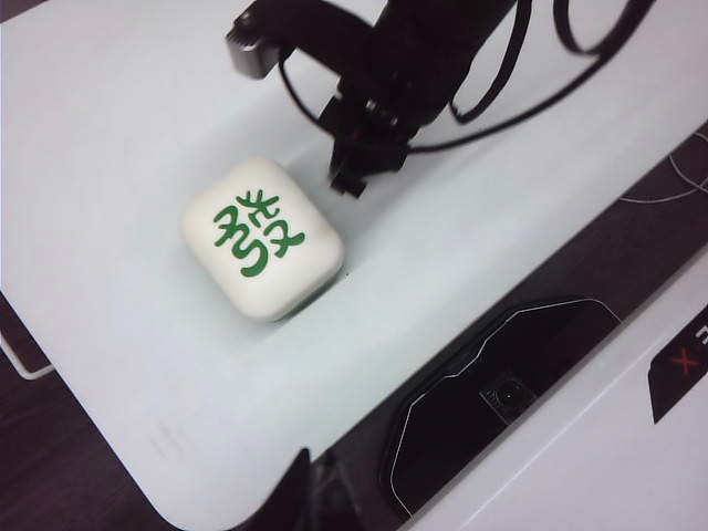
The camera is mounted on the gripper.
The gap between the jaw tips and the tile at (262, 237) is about 272 mm.
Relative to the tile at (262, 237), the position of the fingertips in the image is lower.
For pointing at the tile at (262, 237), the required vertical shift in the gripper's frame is down.
